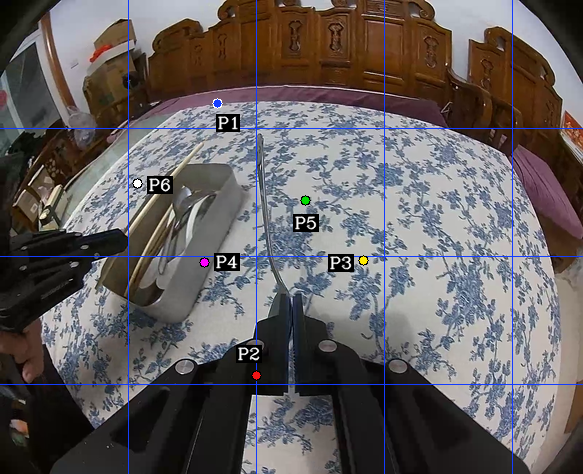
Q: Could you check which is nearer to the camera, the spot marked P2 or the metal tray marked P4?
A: The spot marked P2.
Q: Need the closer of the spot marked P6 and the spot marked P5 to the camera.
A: The spot marked P5.
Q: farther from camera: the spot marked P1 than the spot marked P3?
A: Yep.
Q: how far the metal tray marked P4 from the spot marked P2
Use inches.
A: Roughly 7.5 inches.
